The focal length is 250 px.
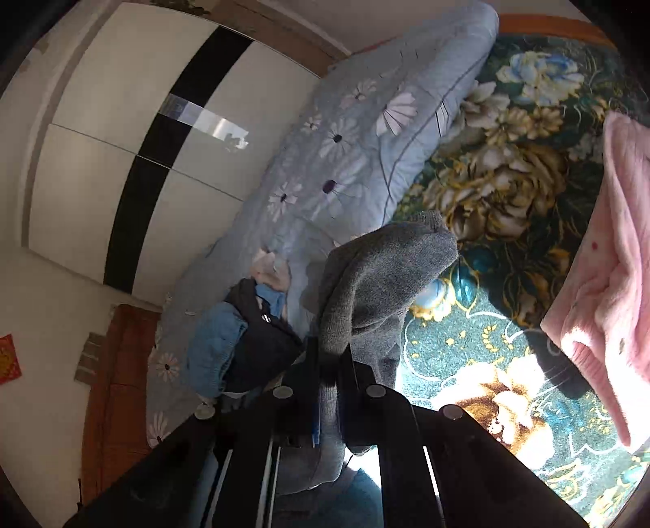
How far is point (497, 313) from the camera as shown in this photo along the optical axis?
240 millimetres

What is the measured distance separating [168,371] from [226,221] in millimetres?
1101

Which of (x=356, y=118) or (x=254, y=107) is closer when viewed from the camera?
(x=356, y=118)

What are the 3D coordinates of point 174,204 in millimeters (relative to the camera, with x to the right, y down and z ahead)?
(-1017, -493, 1429)

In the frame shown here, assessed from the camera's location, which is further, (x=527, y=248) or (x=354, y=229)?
(x=354, y=229)

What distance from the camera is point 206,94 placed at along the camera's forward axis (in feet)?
3.666

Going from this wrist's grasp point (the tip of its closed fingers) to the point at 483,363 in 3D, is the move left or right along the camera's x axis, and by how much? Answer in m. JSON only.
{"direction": "right", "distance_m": 0.187}

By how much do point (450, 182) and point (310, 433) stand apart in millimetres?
404

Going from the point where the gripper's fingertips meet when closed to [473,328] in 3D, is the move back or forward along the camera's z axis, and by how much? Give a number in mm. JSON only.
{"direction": "forward", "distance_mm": 132}

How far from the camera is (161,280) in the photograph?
1664 mm

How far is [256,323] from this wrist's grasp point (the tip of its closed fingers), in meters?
0.398

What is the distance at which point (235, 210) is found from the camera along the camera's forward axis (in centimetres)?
162.4

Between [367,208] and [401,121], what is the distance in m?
0.194

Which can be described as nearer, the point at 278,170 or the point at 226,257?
the point at 278,170

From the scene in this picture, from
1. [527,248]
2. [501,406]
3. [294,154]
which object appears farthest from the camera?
[294,154]

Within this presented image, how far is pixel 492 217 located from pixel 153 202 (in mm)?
1816

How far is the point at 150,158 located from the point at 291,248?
1387 millimetres

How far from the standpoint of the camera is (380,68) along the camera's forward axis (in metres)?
0.583

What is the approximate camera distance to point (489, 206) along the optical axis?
0.278 m

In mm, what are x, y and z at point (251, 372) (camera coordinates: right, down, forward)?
(-150, 199, 476)

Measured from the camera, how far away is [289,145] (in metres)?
1.019

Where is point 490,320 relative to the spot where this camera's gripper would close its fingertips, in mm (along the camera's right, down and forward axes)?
(198, 16, 116)

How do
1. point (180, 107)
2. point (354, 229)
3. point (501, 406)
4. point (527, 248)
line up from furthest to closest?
point (180, 107) → point (354, 229) → point (527, 248) → point (501, 406)

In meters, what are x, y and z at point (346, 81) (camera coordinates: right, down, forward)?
(0.095, -0.789, 0.769)

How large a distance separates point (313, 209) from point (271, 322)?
259 millimetres

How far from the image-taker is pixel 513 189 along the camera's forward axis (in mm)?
249

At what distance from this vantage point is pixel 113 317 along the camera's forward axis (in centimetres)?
121.3
